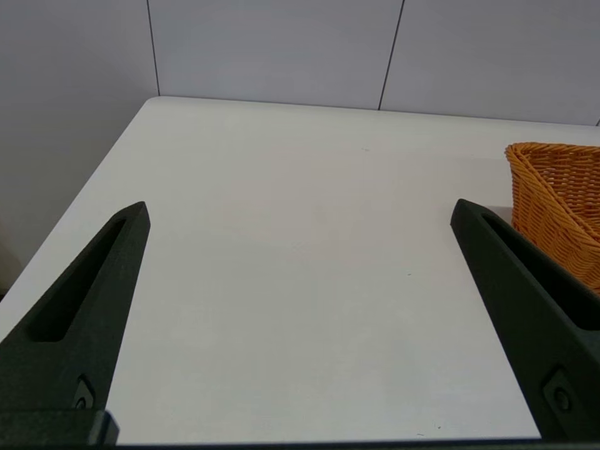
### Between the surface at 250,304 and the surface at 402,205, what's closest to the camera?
The surface at 250,304

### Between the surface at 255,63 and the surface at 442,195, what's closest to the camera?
The surface at 442,195

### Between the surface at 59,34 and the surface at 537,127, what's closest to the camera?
The surface at 59,34

